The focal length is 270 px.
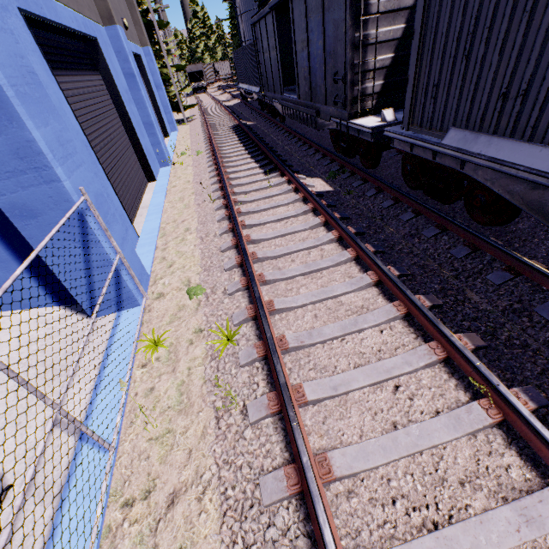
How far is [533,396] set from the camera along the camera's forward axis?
2842 millimetres

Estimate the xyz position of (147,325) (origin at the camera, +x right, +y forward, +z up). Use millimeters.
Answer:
(-2231, 4809, -894)

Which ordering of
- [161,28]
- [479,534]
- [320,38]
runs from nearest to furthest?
[479,534]
[320,38]
[161,28]

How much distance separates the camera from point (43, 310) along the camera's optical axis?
205 inches

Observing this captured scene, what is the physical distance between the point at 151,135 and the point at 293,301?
38.2ft

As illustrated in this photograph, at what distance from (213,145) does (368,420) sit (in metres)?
13.5

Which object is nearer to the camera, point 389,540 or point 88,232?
point 389,540

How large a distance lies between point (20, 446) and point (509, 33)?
8.24 meters

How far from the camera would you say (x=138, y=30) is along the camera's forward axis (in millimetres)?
17234

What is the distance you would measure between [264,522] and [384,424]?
149cm

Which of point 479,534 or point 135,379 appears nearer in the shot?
point 479,534

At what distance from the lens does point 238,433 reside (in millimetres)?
3131

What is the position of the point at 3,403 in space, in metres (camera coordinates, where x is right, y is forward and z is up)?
(-3.70, 3.75, -1.77)

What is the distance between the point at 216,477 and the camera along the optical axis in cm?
286

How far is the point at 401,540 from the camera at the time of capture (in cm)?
224

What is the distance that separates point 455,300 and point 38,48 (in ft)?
27.4

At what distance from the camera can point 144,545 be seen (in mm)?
2533

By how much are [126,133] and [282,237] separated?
8.18m

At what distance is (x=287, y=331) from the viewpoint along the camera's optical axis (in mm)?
4086

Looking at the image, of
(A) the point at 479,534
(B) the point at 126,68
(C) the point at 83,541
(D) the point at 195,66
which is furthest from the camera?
(D) the point at 195,66

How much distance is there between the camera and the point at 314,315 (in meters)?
4.30

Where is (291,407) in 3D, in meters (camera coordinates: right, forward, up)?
(0.18, 2.91, -1.41)

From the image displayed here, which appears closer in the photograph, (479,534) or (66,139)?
(479,534)
